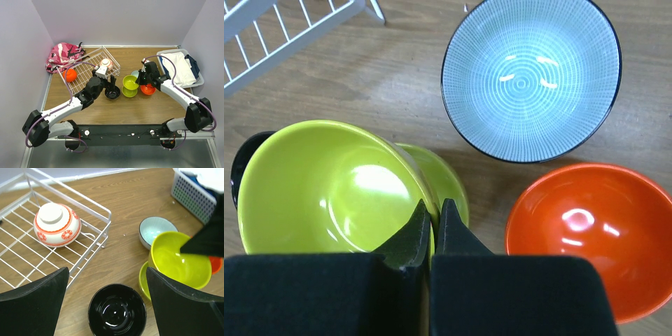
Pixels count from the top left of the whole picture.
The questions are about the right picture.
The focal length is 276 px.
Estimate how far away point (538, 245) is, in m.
0.216
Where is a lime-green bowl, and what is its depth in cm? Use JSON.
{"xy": [329, 190], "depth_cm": 17.6}
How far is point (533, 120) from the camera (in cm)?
21.7
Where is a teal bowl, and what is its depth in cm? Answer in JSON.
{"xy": [528, 78], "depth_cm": 21.7}
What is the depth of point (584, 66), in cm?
18.9
